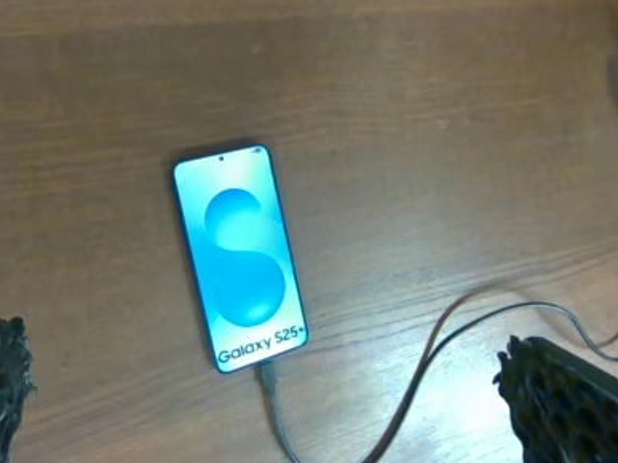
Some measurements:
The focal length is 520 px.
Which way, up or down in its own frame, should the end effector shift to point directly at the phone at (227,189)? Move the gripper down.
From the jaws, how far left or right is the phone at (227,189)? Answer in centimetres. That's 3.4 centimetres left.
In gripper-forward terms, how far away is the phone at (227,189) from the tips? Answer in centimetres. Something like 26.3 centimetres.
